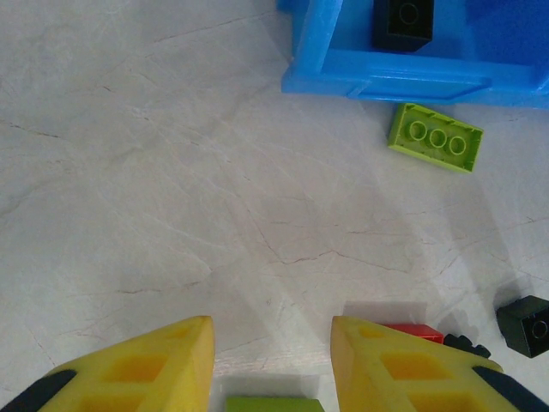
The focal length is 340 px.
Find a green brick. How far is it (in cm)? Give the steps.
Pixel: (424, 133)
Edge pixels: (427, 160), (444, 115)
Apparent size = √((444 - 427)² + (160 - 115)²) = 48 px
Actual size ≈ 3.3 cm
Distance = focal length · actual size / apparent size = 340 · 3.3 / 48 = 23.4 cm
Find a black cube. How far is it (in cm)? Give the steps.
Pixel: (403, 21)
Edge pixels: (372, 25), (432, 25)
Apparent size = 432 - 372 = 60 px
Actual size ≈ 3.6 cm
Distance = focal length · actual size / apparent size = 340 · 3.6 / 60 = 20.4 cm
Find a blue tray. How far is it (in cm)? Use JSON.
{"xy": [486, 55], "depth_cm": 22.3}
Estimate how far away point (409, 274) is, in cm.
24.2
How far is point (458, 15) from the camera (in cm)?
23.6
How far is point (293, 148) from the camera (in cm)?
22.2
